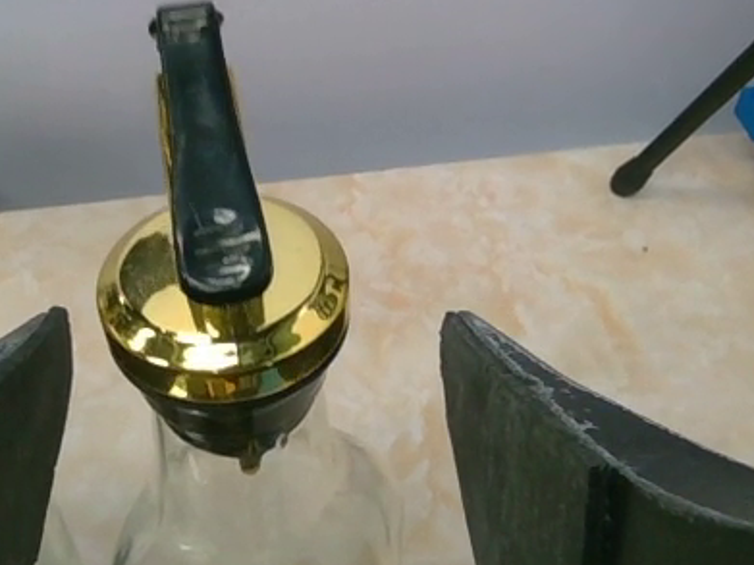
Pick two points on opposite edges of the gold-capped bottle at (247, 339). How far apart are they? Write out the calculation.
Actual span ~ 3.2 cm
Edge pixels: (108, 344), (343, 336)
Span in the image = sqrt((343 - 108)**2 + (344 - 336)**2) = 235 px
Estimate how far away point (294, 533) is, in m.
0.14
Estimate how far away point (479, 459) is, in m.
0.12
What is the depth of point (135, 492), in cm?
37.8
